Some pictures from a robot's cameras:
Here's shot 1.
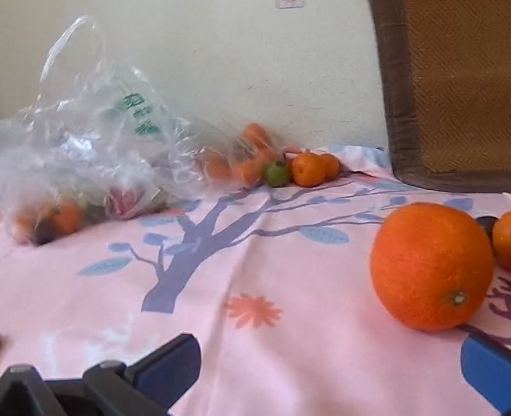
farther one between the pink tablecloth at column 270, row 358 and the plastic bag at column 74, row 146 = The plastic bag.
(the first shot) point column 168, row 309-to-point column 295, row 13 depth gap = 22.2 centimeters.
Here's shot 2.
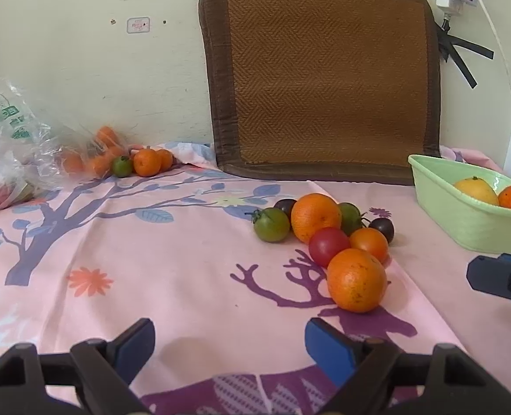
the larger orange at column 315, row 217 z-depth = 24.2 centimeters.
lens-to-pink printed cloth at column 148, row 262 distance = 22.0 centimeters.
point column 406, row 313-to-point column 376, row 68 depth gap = 26.8 centimeters.
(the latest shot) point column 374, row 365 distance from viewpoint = 8.0 centimeters.
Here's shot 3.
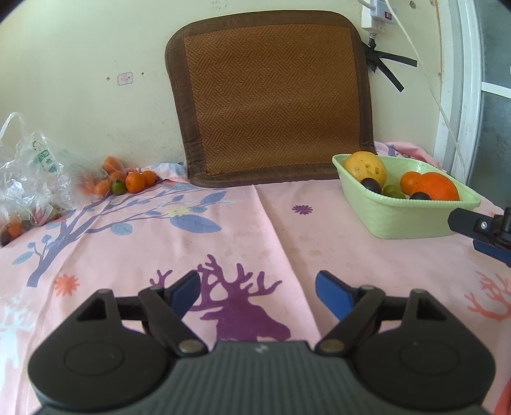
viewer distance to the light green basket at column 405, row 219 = 20.3 centimeters.
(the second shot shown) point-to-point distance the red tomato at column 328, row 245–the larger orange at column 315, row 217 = 2.9 centimeters.
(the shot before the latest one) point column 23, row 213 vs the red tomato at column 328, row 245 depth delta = 6.7 centimeters.
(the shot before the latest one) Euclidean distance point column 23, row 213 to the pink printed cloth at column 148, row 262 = 18.8 centimeters.
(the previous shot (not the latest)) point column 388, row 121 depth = 48.8 centimeters.
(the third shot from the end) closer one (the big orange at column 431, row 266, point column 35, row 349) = The big orange at column 431, row 266.
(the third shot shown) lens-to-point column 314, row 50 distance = 35.3 centimeters.
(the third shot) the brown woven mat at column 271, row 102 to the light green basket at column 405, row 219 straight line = 31.5 centimeters.
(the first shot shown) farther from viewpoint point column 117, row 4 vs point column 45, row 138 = Point column 117, row 4.
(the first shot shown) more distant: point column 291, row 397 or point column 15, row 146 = Point column 15, row 146.
